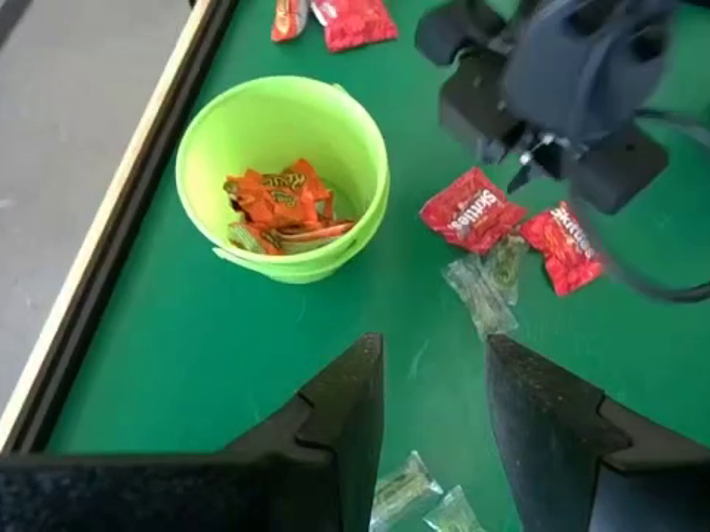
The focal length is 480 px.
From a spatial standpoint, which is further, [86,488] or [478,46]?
[478,46]

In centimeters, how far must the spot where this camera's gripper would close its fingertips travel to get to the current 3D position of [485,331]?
32.8

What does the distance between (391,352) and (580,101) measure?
267mm

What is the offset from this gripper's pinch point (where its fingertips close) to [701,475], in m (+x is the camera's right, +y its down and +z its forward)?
(0.012, -0.001, -0.068)

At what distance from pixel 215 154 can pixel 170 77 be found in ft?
0.553

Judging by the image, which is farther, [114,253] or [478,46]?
[114,253]

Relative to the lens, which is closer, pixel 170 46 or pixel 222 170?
pixel 222 170

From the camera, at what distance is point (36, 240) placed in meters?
1.345

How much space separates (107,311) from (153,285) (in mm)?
42

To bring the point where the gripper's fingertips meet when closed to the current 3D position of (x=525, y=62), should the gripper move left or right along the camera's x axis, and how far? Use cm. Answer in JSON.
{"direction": "right", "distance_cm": 5.5}

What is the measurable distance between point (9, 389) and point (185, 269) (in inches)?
42.60

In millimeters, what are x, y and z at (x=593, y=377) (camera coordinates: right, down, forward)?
(213, 100, 409)

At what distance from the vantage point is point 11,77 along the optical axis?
1514mm

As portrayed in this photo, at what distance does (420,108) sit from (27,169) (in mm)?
1348

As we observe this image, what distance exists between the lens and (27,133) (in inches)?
57.12

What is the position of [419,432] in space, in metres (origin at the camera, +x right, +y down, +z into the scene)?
(0.054, 0.139, 0.395)

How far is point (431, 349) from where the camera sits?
0.417m

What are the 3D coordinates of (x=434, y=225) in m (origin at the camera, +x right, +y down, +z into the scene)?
(0.076, -0.038, 0.450)

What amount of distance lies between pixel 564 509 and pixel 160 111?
0.498m

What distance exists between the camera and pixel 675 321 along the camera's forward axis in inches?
16.73

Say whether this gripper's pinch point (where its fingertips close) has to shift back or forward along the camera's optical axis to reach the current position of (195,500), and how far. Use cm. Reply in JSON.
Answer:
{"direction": "back", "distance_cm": 7.1}

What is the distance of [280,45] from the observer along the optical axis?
1.704ft

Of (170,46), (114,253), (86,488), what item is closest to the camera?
(86,488)

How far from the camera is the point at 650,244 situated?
449 mm

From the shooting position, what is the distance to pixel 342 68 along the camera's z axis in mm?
511

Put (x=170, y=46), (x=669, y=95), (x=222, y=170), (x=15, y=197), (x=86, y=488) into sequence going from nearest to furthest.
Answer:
1. (x=86, y=488)
2. (x=222, y=170)
3. (x=669, y=95)
4. (x=15, y=197)
5. (x=170, y=46)

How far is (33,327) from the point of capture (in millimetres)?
1270
